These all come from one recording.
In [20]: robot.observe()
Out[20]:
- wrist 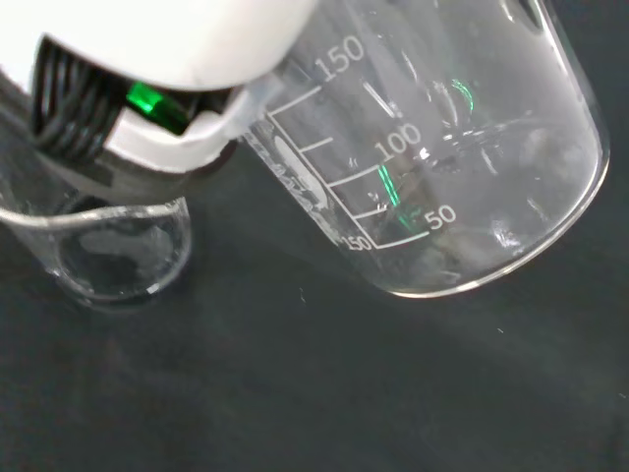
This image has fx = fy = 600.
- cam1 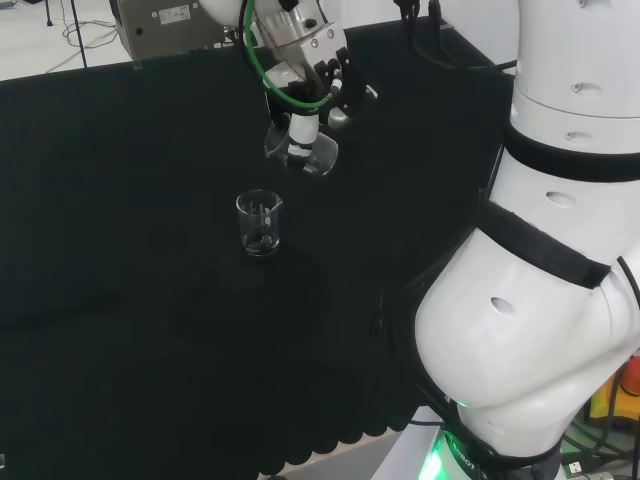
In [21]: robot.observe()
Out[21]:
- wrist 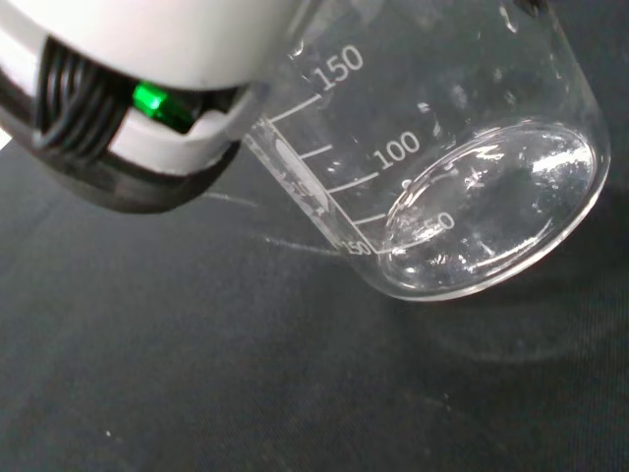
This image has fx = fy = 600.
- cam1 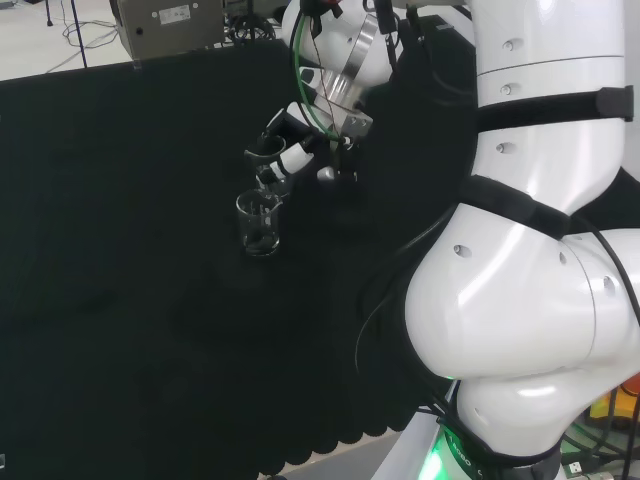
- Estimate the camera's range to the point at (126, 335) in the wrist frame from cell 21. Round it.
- about 22 centimeters
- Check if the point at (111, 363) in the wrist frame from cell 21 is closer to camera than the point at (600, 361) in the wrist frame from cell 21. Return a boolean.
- false
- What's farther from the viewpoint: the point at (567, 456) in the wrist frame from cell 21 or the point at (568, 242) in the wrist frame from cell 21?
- the point at (568, 242) in the wrist frame from cell 21
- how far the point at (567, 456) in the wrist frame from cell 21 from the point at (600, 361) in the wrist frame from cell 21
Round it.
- about 2 centimeters
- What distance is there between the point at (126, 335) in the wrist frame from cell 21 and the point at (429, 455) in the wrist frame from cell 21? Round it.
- about 14 centimeters
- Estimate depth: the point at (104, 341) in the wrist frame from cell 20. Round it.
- about 27 centimeters
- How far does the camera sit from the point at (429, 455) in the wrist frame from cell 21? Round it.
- about 12 centimeters
